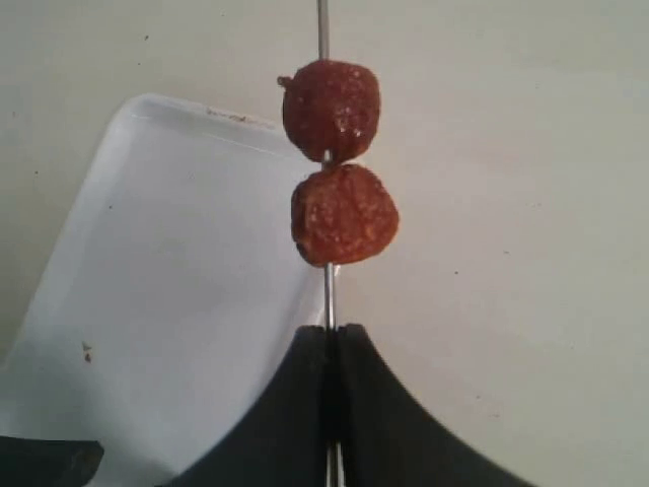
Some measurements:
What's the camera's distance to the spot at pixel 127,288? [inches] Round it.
Estimated at 11 in.
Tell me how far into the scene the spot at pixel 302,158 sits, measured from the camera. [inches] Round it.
The camera is 10 in from the spot at pixel 302,158.
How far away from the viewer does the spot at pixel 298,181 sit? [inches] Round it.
Estimated at 10 in.
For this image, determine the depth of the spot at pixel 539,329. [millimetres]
Approximately 179 mm.
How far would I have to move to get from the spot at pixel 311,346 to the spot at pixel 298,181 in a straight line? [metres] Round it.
I'd say 0.15 m.
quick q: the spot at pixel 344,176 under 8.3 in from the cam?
Yes
